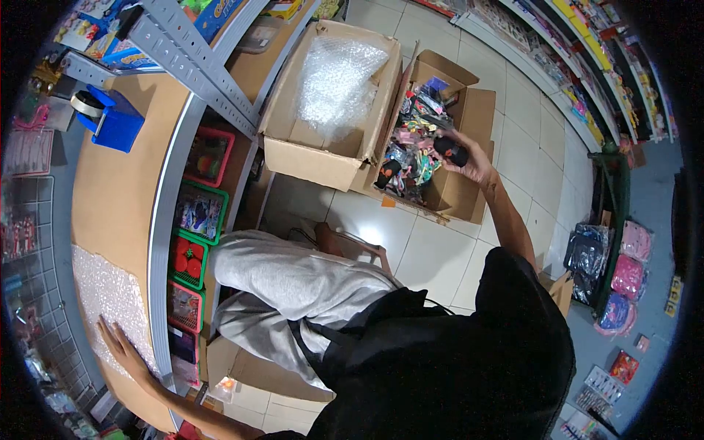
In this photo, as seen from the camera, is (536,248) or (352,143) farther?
(536,248)

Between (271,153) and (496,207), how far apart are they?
1.575ft

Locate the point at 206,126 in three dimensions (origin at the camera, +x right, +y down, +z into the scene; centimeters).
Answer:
(-33.4, -23.7, 43.6)

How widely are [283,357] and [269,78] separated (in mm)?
680

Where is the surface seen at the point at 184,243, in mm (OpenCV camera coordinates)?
(-410, 50, 469)

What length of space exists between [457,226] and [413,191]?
24.25 inches

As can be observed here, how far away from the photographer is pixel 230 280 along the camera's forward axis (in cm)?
43.8

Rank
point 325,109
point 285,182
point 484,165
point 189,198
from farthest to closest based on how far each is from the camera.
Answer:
point 285,182 → point 325,109 → point 189,198 → point 484,165

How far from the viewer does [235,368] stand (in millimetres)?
738

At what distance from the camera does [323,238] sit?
2.808 feet

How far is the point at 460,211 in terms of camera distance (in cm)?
51.7

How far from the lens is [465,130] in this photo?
48.6 centimetres

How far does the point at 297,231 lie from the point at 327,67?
646mm

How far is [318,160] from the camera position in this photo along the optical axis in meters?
0.444

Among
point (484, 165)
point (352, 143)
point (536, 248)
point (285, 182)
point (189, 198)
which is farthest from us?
point (536, 248)

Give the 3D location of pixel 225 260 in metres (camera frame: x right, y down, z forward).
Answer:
(-0.260, 0.080, 0.442)

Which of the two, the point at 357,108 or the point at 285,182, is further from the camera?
the point at 285,182

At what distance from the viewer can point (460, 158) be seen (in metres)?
0.426

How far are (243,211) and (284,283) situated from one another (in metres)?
0.455

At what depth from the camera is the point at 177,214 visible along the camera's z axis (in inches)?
17.93

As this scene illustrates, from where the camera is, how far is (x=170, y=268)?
47.9 cm

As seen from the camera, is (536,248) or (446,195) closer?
(446,195)

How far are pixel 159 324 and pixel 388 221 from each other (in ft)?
4.943
